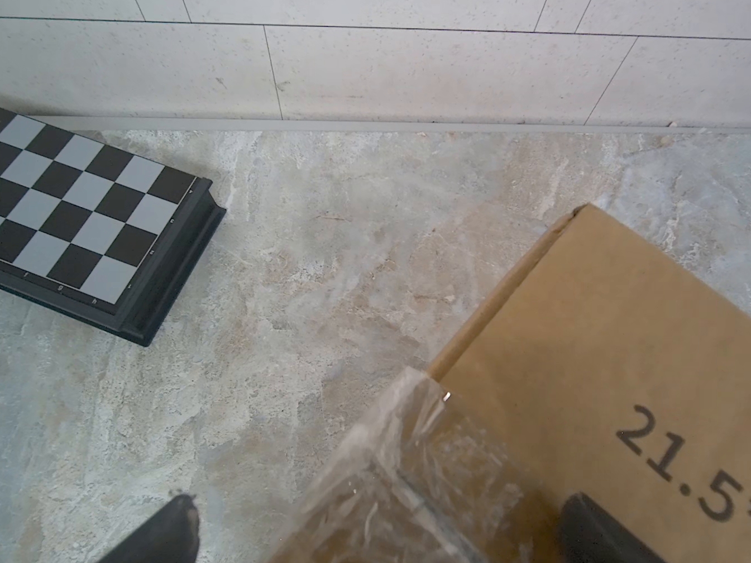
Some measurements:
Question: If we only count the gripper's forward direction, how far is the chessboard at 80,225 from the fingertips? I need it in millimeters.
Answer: 211 mm.

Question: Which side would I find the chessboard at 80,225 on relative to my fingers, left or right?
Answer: Left.

